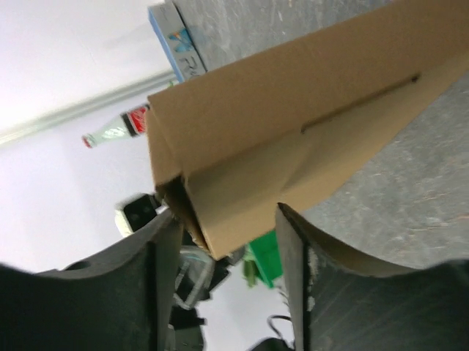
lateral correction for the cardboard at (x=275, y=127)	right
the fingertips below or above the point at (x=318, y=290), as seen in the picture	above
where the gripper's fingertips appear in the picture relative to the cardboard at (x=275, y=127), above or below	below
